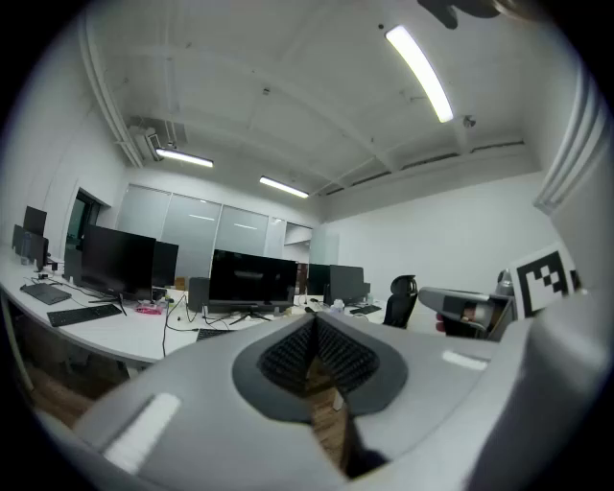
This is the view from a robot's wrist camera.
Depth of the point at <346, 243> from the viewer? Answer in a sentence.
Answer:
The distance from the camera to the point at <346, 243> is 3.54 meters.
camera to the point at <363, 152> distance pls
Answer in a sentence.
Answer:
Looking through the camera, the point at <363, 152> is about 2.63 meters away.
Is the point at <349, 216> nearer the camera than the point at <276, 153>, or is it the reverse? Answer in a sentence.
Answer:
Between the point at <349, 216> and the point at <276, 153>, the one closer to the camera is the point at <276, 153>.
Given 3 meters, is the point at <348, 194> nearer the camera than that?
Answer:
No
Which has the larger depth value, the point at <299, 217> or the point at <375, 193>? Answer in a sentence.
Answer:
Comparing how far the point at <299, 217> and the point at <375, 193> are from the camera, the farther is the point at <299, 217>.
